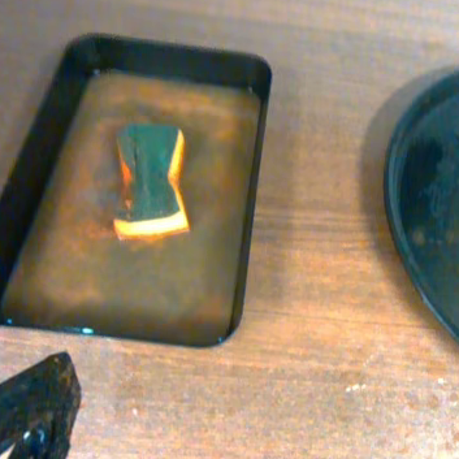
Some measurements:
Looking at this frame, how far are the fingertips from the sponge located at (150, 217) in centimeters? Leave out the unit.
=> 24.9
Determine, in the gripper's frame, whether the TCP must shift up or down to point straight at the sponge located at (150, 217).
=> down
